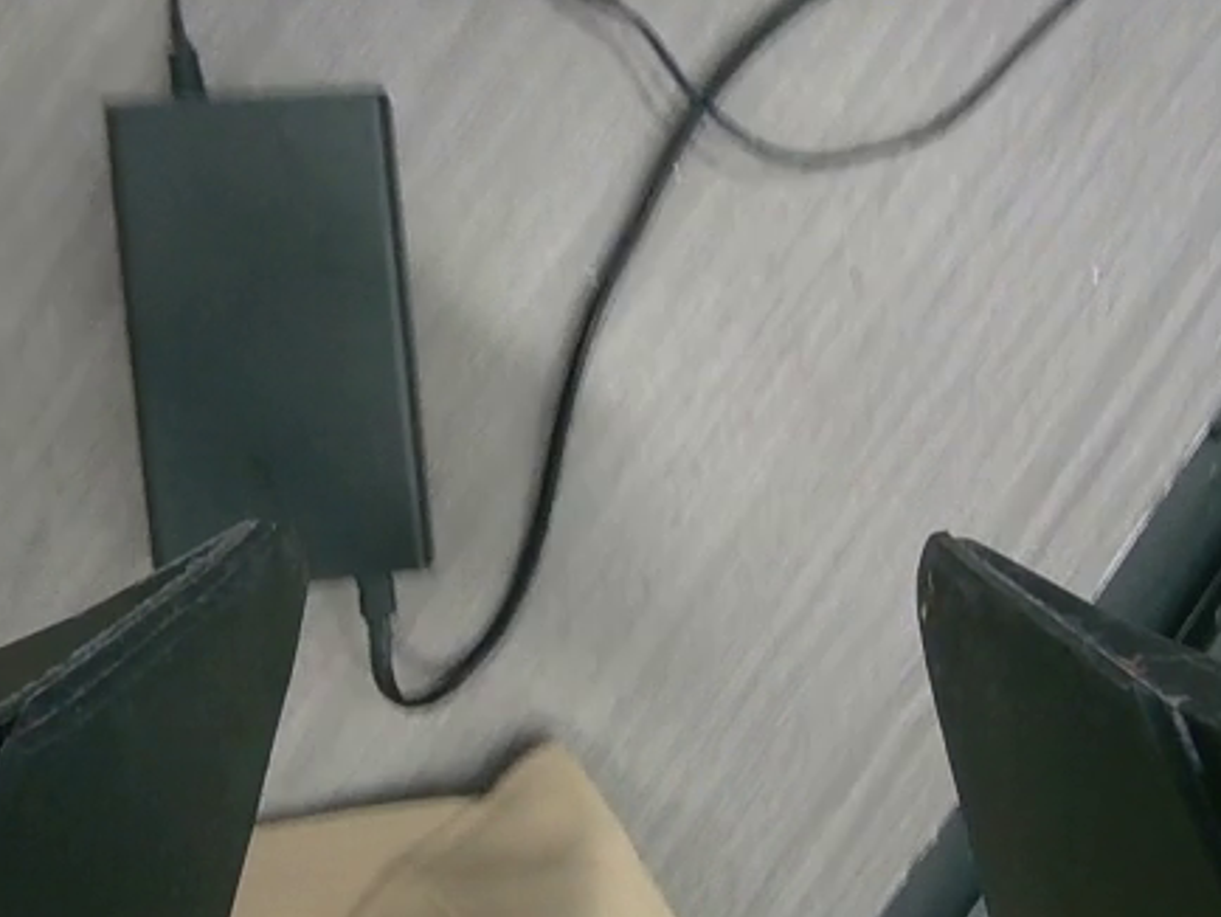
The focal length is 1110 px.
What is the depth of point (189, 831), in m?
0.11
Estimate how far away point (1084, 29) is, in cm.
30.3
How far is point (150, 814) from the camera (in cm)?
10.1
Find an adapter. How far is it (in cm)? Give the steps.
Location: (257, 201)
Edge pixels: (131, 350), (408, 324)
Span in the image = √((408 - 131)² + (350 - 324)²) = 278 px
Real span ≈ 5.7 cm
Distance = focal length · real span / span in the image = 1110 · 5.7 / 278 = 22.8 cm
